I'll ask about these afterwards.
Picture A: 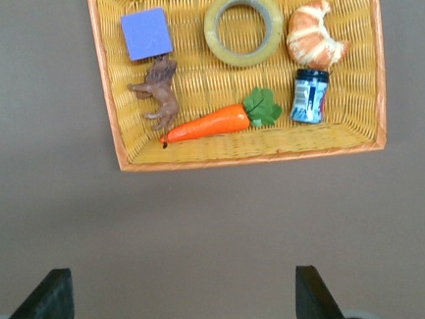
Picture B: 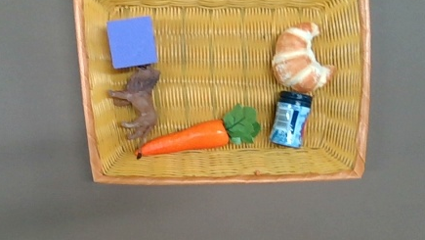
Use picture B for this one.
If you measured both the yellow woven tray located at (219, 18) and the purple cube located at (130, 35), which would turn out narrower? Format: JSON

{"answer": "purple cube"}

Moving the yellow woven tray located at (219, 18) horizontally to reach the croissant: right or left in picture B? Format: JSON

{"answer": "right"}

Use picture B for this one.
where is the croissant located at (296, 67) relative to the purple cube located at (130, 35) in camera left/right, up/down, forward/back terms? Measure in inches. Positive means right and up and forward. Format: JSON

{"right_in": 8.9, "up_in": -1.4, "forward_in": 1.2}

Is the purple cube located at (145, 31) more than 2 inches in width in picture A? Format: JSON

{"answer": true}

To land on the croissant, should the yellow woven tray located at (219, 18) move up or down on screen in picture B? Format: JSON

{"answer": "down"}

